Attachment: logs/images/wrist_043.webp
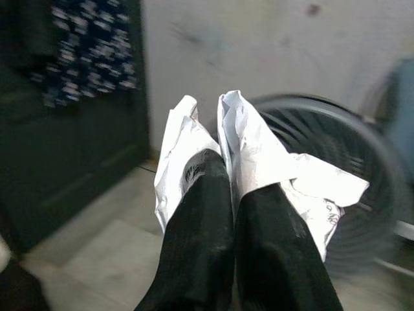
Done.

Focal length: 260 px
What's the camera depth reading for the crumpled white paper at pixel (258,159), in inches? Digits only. 3.0
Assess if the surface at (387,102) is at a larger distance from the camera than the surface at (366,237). Yes.
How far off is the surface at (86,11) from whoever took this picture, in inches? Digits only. 34.3
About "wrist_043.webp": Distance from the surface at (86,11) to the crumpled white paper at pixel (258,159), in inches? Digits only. 39.9
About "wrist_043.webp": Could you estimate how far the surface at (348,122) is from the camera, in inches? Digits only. 11.2
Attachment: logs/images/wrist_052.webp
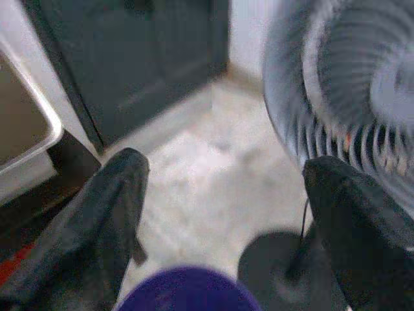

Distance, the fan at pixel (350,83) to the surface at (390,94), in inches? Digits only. 1.5
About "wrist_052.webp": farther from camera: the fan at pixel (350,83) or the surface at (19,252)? surface at (19,252)
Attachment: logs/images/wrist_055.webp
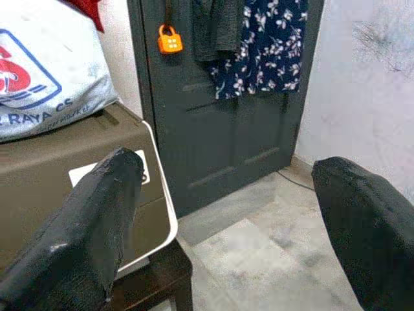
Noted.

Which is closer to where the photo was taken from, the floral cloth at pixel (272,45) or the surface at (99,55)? surface at (99,55)
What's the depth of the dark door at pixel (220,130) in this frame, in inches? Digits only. 41.3
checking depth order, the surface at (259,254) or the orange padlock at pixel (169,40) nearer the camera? orange padlock at pixel (169,40)
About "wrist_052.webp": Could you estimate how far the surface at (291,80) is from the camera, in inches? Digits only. 10.1
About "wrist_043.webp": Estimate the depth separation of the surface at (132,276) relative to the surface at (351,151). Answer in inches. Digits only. 24.4
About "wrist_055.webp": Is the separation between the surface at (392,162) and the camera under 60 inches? Yes.
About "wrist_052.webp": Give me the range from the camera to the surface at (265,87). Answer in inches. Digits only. 10.4
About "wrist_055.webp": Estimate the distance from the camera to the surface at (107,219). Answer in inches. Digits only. 2.7
